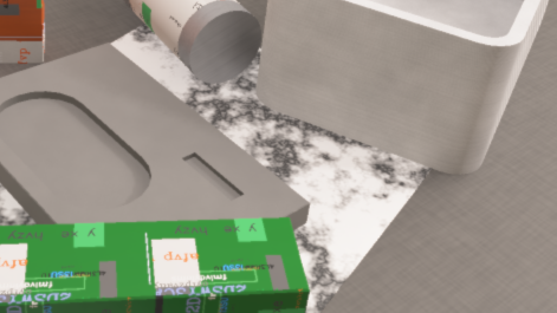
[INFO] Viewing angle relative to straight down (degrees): 52 deg
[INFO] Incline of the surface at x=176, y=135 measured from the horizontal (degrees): 0 deg
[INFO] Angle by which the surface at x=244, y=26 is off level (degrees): 90 deg
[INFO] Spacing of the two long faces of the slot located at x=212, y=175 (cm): 1 cm
